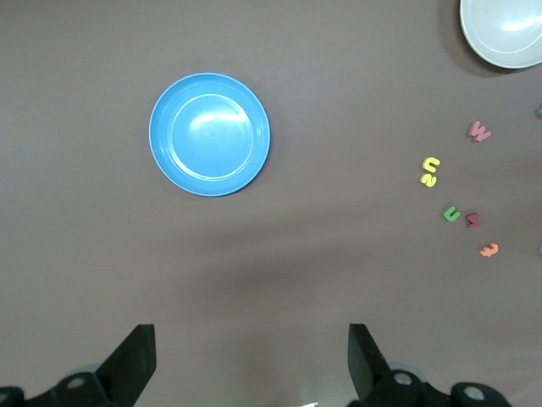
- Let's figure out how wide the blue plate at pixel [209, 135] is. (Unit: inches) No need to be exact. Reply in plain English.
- From the image, the width of the blue plate at pixel [209, 135] is estimated at 8 in.
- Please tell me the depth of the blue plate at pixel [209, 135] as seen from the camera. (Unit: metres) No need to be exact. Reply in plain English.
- Seen from the camera, the blue plate at pixel [209, 135] lies at a depth of 0.55 m.
